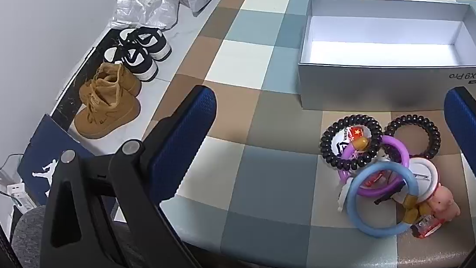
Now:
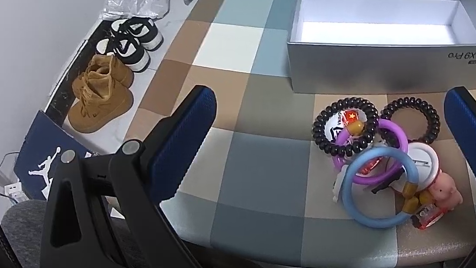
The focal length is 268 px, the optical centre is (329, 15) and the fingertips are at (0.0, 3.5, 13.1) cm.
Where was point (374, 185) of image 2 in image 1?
[376, 197]
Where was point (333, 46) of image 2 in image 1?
[341, 67]
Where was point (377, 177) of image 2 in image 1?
[379, 189]
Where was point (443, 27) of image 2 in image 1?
[446, 47]
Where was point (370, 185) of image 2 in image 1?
[373, 197]
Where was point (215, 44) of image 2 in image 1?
[227, 60]
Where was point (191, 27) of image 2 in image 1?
[203, 43]
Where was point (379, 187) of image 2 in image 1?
[381, 199]
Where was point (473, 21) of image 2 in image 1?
[475, 41]
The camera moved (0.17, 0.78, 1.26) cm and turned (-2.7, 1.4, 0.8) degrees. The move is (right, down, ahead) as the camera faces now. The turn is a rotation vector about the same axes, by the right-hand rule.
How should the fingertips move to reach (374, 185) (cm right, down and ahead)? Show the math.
Same point in image 1: (376, 197)
Lens distortion: too large to triangulate
Estimated depth ≈ 16.6 cm
Right of the camera ≈ 3.3 cm
Down from the camera ≈ 12.6 cm
Offset = (right, down, depth) − fingertips = (3.3, 12.6, 16.6) − (0.0, 3.5, 13.1) = (3.3, 9.1, 3.5) cm
Between the fingers? no
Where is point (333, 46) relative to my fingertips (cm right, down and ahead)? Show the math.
Same point in image 1: (341, 67)
Lens distortion: small
Without the rotation = (341, 67) rotated by (2.7, -1.4, -0.8) degrees = (335, 54)
Shift in y = 54 − 46 = 8 px, too small to triangulate
Estimated depth ≈ 19.3 cm
Right of the camera = (x − centre x) × depth ÷ focal length = (333 − 329) × 19.3 ÷ 268 = 0.3 cm
Down from the camera = (y − centre y) × depth ÷ focal length = (46 − 15) × 19.3 ÷ 268 = 2.2 cm
Offset = (right, down, depth) − fingertips = (0.3, 2.2, 19.3) − (0.0, 3.5, 13.1) = (0.3, -1.3, 6.2) cm
Between the fingers? no
